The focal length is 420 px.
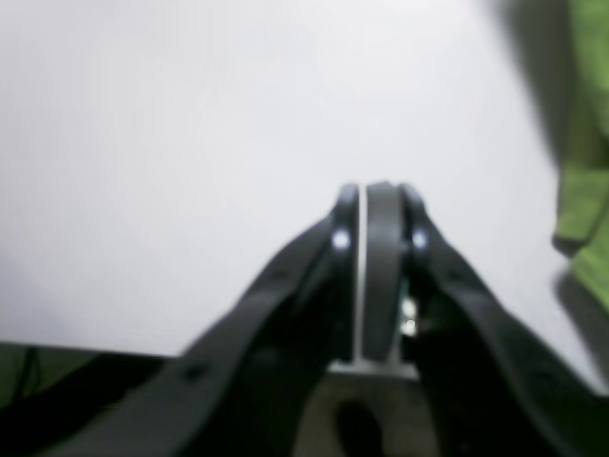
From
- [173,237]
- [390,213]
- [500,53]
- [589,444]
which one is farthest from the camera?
[173,237]

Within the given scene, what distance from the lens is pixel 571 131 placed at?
5.60 inches

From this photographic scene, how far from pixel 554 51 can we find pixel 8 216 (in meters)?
0.252

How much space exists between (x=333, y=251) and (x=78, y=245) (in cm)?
16.9

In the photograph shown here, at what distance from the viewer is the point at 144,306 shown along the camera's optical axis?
0.717 ft

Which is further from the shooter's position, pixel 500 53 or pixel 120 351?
pixel 120 351

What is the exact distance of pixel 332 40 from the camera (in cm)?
16.4

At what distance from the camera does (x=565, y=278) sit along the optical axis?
6.15 inches

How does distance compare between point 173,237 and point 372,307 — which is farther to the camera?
point 173,237

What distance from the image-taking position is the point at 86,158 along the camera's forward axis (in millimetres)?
208

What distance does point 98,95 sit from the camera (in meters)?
0.198

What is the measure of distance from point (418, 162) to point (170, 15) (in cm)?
11.4

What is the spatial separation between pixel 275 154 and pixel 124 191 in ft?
0.244

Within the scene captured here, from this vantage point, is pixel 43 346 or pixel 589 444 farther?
pixel 43 346

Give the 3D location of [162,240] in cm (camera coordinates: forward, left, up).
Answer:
(20.6, 6.4, -0.6)

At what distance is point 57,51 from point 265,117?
0.095m

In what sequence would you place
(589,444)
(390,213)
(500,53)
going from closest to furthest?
1. (589,444)
2. (390,213)
3. (500,53)

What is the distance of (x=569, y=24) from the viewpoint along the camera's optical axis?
0.138 m

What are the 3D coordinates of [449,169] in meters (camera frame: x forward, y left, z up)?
(0.161, -0.057, 0.023)

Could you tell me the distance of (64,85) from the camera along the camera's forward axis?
0.662 feet

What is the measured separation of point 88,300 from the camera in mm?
227

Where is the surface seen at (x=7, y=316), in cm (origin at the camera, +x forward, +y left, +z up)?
(24.4, 15.3, -4.6)

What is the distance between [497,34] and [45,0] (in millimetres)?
183
